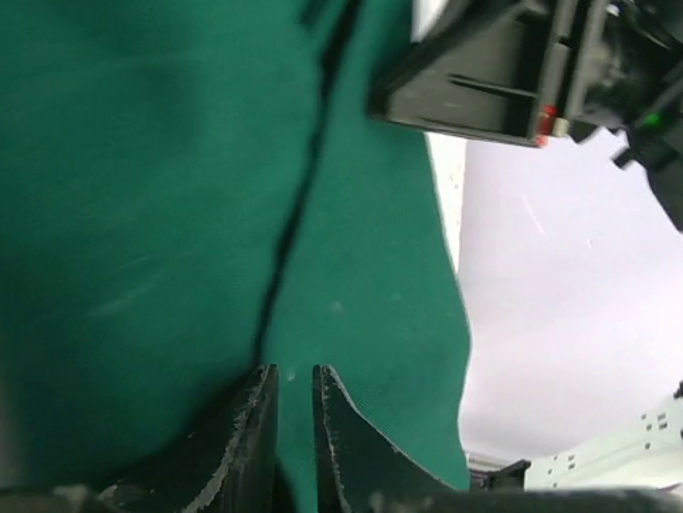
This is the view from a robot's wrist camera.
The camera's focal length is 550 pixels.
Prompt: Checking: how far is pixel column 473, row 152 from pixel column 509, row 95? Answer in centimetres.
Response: Roughly 46.3 centimetres

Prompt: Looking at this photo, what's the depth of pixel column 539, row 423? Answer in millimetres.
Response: Roughly 933 millimetres

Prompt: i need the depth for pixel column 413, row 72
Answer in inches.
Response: Roughly 9.7 inches

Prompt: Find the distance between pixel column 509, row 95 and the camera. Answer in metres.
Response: Roughly 0.272 metres

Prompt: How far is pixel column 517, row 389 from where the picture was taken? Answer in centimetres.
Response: Roughly 90.9 centimetres

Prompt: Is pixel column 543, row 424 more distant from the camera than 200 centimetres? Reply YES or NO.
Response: NO

